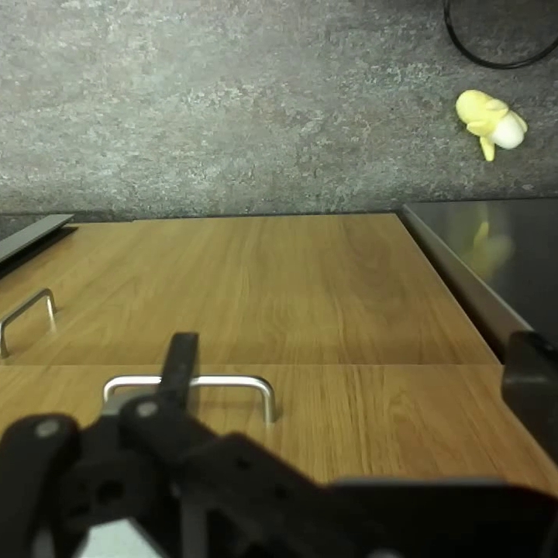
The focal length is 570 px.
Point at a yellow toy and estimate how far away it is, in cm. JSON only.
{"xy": [494, 122], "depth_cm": 91.6}
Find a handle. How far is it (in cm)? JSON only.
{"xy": [43, 293], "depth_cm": 55.6}
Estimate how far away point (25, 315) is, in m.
0.575
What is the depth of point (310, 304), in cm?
56.6
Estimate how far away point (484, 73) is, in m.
0.931
